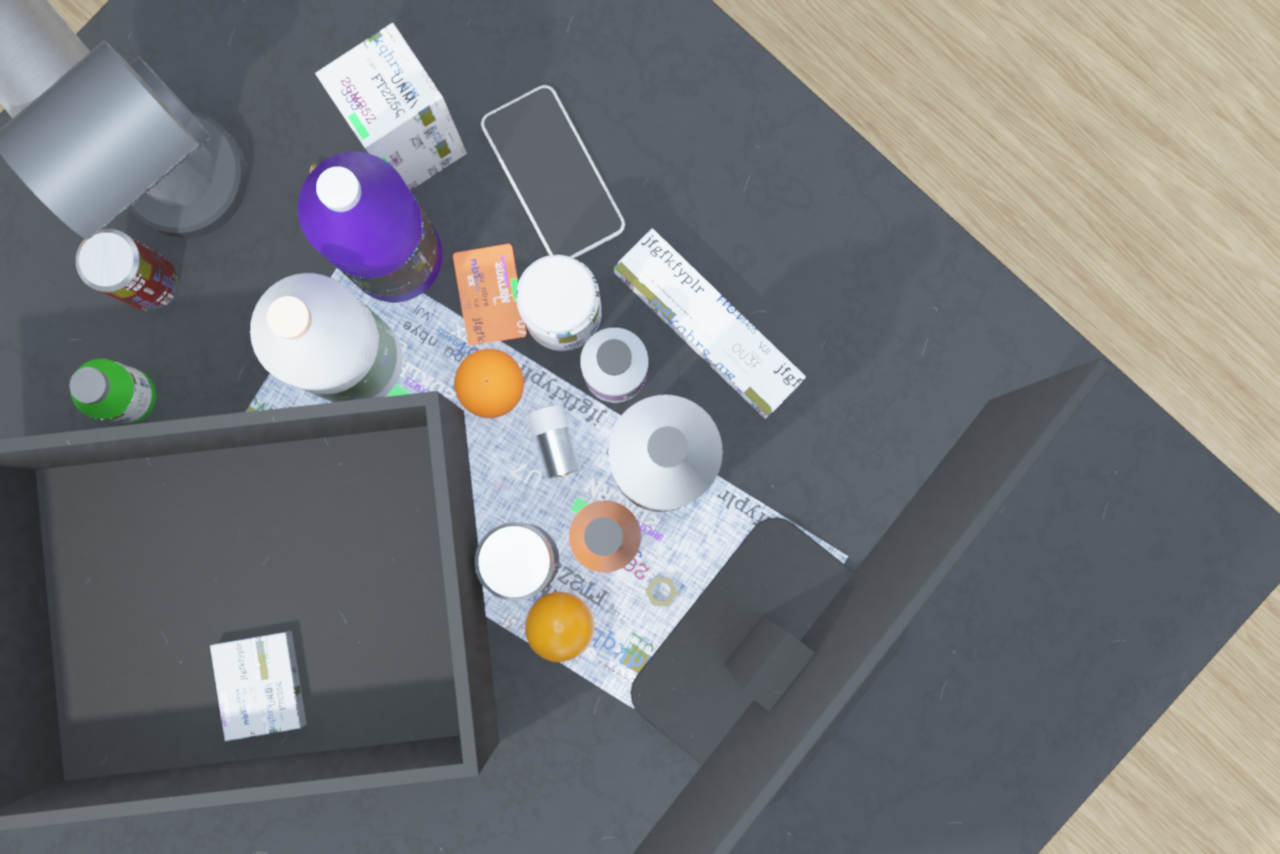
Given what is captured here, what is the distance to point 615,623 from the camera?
158.1cm

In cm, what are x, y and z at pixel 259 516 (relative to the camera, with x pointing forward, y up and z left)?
(158.3, -8.1, 34.3)

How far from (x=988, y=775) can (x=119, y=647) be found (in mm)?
788

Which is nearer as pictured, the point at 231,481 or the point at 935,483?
the point at 935,483

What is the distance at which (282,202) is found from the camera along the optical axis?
1605mm

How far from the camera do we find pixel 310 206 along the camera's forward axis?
1341 millimetres

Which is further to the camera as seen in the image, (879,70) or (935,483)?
(879,70)

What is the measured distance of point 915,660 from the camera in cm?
158.2

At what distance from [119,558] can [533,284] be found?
461 millimetres

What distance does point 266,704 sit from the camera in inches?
60.69

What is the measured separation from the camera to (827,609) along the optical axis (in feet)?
4.691

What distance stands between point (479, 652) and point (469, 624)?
0.066m

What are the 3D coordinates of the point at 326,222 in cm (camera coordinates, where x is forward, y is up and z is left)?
(133.0, 15.5, 23.7)

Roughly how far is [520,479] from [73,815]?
47.7 cm

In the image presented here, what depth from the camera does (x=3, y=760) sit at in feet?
4.683

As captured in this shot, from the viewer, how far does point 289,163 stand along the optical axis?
1.608m

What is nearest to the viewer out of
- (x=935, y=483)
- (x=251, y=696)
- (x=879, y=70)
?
(x=935, y=483)

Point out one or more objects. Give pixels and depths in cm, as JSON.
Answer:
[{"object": "box", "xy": [708, 323], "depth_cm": 156.5}, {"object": "jar", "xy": [559, 302], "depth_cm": 146.8}]
